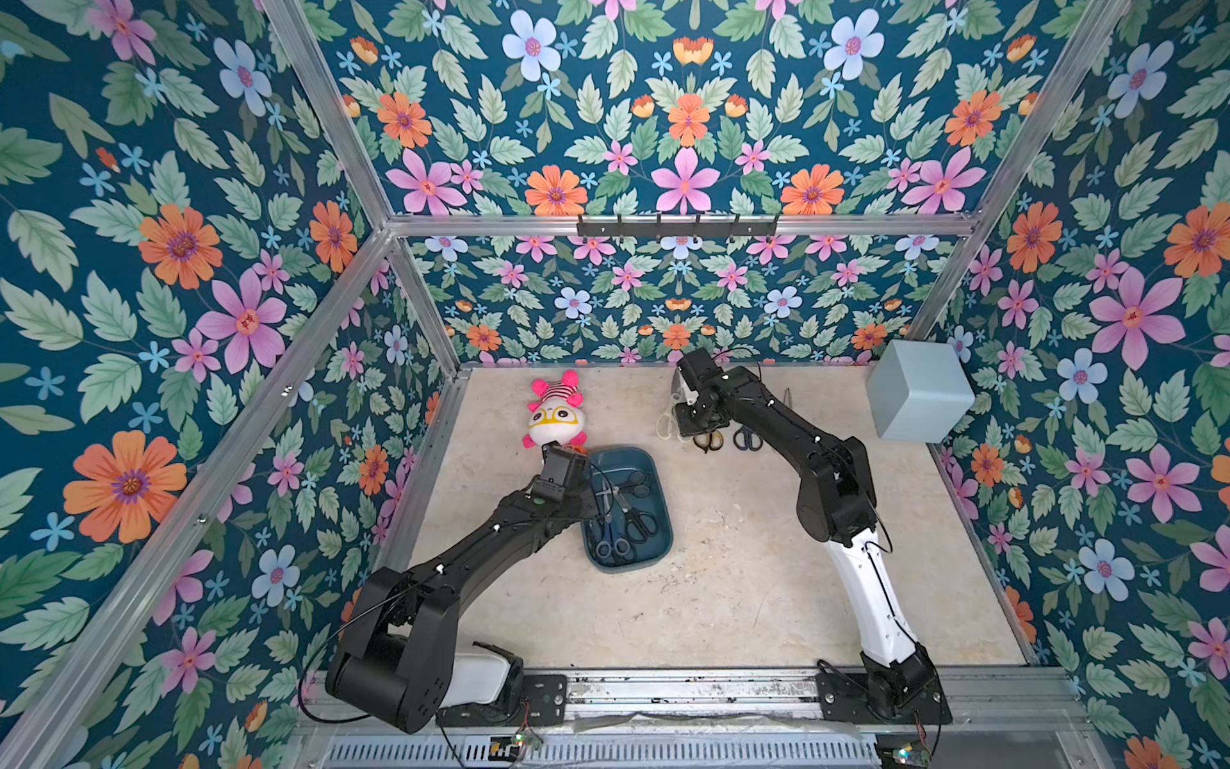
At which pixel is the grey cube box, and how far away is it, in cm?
(918, 391), 96.7 cm
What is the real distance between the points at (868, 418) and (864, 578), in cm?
57.7
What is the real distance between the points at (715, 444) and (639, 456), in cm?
20.5
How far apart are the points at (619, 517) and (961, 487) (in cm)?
75.5
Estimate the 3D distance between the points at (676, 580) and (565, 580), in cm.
20.8
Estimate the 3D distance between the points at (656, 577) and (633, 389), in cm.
47.3
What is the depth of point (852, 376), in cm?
122.7
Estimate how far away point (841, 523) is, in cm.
62.9
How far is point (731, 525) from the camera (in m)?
0.950
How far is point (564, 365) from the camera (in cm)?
125.8
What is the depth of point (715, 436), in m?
1.083
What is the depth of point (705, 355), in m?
0.839
